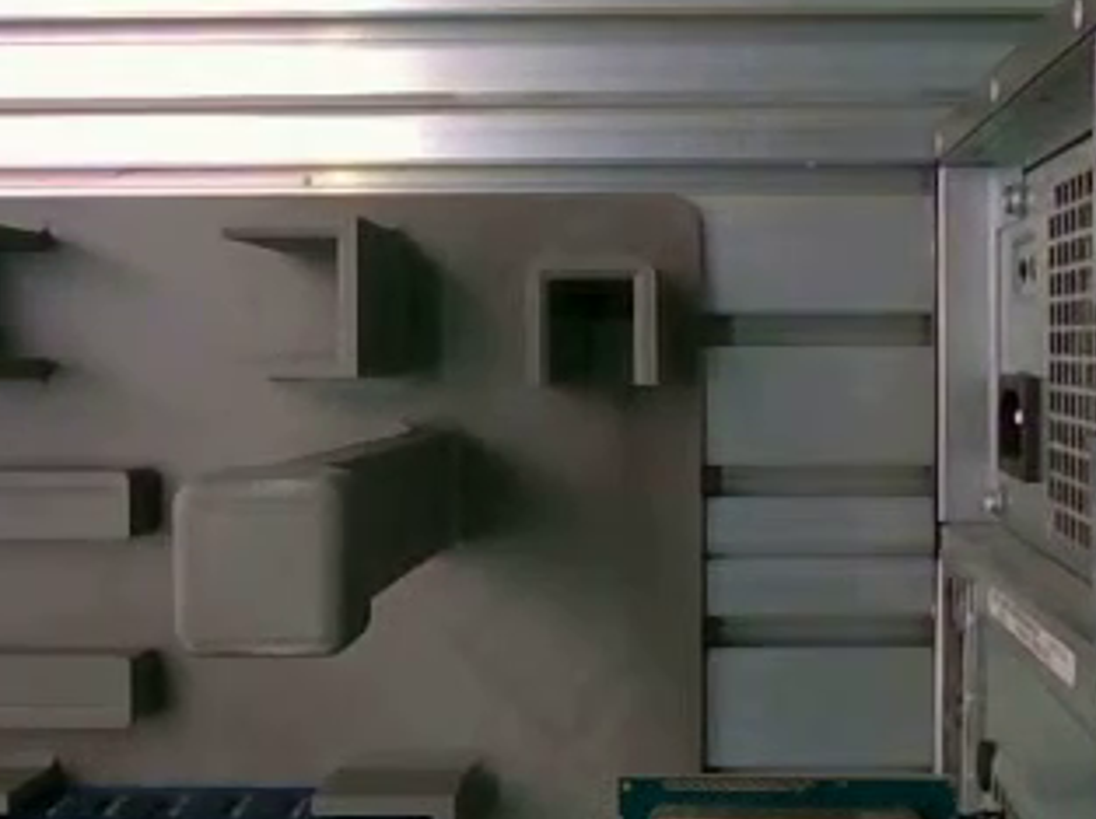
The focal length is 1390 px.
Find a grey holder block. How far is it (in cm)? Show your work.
Position in the image: (281, 554)
Edges: (303, 461), (342, 646)
Apparent span = √((342 - 303)² + (646 - 461)²) = 189 px
Actual span ≈ 3.0 cm
Distance from the camera = focal length × actual span / apparent span = 1390 × 3.0 / 189 = 22.1 cm
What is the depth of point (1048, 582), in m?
0.265
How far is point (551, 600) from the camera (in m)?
0.361
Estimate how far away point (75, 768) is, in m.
0.360
